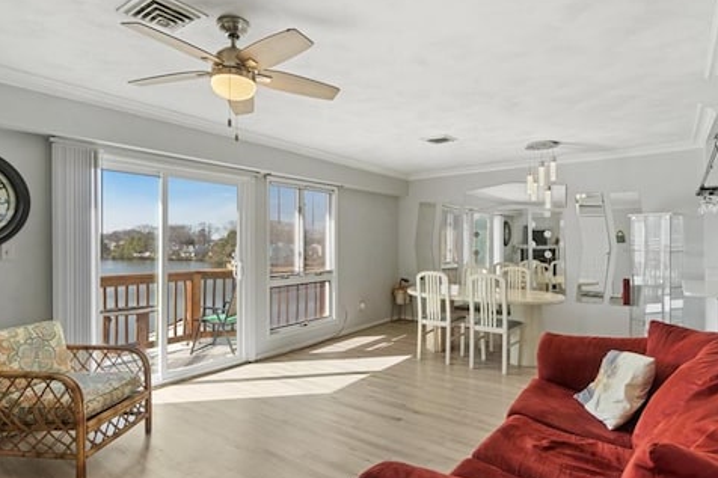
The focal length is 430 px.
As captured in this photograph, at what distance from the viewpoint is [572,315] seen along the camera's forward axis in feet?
18.6

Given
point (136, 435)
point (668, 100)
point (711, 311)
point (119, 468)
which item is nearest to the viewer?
point (119, 468)

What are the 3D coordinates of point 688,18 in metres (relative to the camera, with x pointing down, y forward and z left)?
(-1.10, 2.19, -1.64)

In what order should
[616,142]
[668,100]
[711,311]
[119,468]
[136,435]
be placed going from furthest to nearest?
[616,142]
[711,311]
[668,100]
[136,435]
[119,468]

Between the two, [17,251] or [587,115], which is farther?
[587,115]

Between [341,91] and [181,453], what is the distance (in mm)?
2654

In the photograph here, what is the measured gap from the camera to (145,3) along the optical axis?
197cm

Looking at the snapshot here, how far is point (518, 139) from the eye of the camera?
4702 mm

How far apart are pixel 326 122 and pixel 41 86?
216cm

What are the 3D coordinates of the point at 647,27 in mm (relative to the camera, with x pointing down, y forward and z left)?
(-1091, 2269, -1495)

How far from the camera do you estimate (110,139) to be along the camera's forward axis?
336 cm

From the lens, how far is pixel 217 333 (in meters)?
4.58

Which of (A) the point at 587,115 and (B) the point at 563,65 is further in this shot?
(A) the point at 587,115

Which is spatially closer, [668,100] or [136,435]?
[136,435]

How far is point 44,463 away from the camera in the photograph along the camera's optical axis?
2.46 meters

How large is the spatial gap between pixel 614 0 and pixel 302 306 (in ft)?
14.6

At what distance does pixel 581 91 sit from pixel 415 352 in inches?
127

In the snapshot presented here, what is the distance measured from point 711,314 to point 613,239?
1.51 m

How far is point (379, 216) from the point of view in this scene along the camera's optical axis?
680 centimetres

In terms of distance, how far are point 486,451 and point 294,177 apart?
389 cm

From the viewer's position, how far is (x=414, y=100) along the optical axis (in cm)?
340

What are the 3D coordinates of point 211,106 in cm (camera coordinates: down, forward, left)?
(-108, 354, 120)

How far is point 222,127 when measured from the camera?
160 inches
